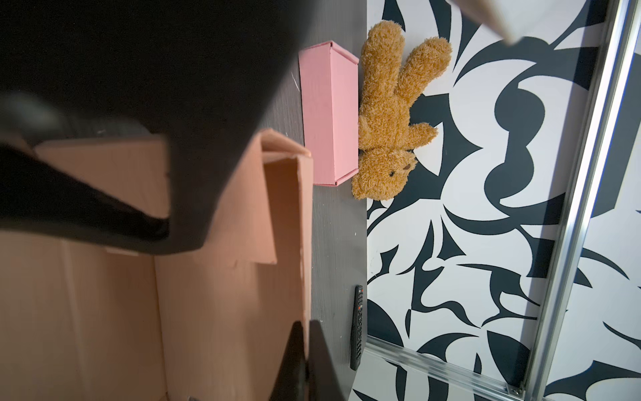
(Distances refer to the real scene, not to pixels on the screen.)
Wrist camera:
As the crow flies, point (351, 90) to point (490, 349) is 743 mm.
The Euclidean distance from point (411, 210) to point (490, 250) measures 201 mm.
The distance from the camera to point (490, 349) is 609 mm.
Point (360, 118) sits 411 mm from the camera.
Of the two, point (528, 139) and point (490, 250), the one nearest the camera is point (528, 139).
